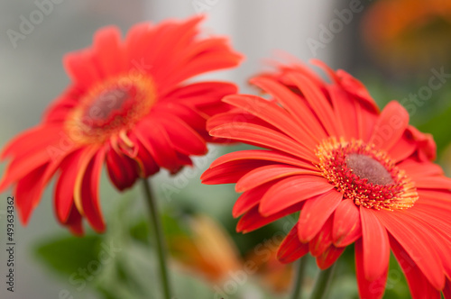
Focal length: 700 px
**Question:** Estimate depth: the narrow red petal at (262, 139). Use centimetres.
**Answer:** Close to 17.3 centimetres.

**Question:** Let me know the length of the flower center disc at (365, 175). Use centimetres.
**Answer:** Maybe 3.0 centimetres.

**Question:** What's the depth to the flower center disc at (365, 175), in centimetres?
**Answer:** 18.8 centimetres, roughly.

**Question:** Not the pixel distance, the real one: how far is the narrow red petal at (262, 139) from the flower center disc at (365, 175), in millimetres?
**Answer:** 34 millimetres

